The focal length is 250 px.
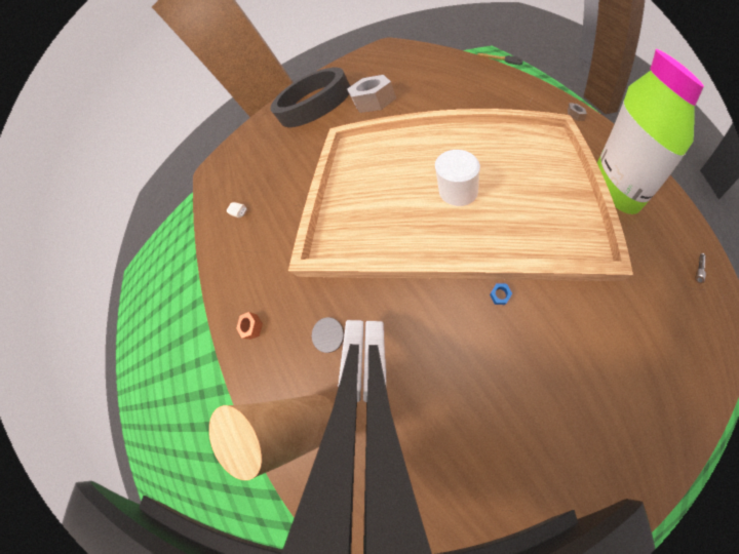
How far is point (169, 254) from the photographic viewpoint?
0.241m

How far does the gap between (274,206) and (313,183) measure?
4.6 cm

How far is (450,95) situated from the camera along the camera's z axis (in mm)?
172

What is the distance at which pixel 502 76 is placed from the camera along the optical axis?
164 millimetres

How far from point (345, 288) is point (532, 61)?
2.556 m

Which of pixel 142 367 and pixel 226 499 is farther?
pixel 142 367

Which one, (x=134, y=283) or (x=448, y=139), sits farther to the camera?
(x=134, y=283)

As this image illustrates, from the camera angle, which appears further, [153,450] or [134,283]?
[134,283]

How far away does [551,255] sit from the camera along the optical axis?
0.346 feet

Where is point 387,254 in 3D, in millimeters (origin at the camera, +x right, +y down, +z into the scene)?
(10, -12, 137)

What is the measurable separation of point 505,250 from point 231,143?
365 millimetres

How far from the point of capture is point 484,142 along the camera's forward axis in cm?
14.1

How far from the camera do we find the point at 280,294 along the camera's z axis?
0.156m

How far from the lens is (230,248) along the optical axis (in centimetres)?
19.2

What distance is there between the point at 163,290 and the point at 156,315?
0.032 metres

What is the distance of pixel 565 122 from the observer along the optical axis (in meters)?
0.119

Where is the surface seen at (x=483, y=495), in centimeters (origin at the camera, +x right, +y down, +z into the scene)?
(5.8, 11.0, 7.9)
